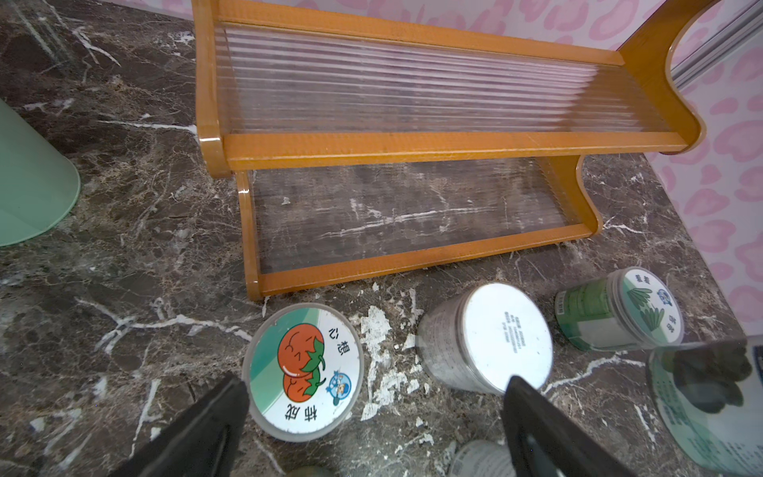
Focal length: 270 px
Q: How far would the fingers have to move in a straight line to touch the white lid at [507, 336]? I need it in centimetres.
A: roughly 16.7 cm
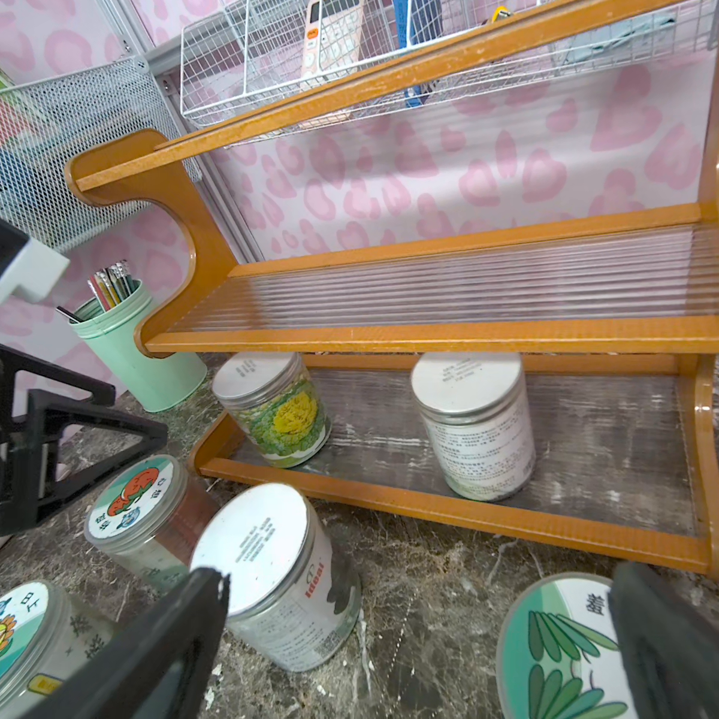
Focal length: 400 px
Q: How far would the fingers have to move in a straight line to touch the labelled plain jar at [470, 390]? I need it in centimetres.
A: roughly 19.9 cm
